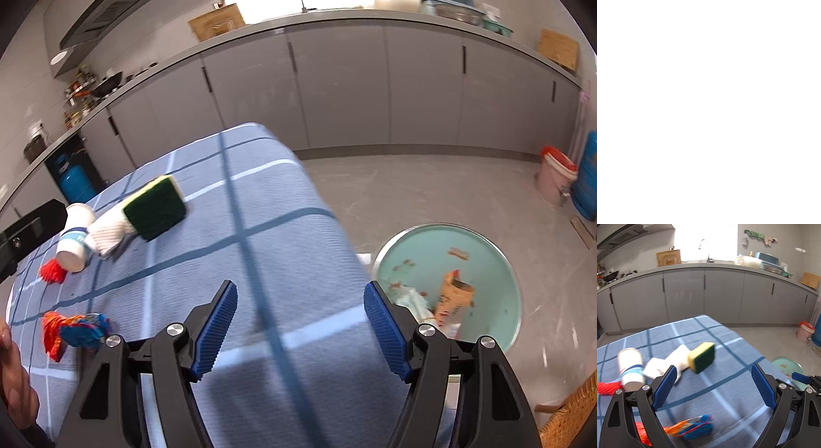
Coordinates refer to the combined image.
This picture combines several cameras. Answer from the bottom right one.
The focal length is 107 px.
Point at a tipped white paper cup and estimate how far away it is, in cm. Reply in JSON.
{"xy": [630, 368], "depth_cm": 16.5}
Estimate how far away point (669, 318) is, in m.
1.15
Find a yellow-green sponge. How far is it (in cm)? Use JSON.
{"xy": [703, 357], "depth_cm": 22.5}
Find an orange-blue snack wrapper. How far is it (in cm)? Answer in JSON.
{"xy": [693, 426], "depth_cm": 12.0}
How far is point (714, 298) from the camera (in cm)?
108.9
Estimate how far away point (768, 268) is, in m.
0.99
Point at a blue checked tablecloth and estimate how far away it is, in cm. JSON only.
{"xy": [723, 396], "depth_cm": 19.1}
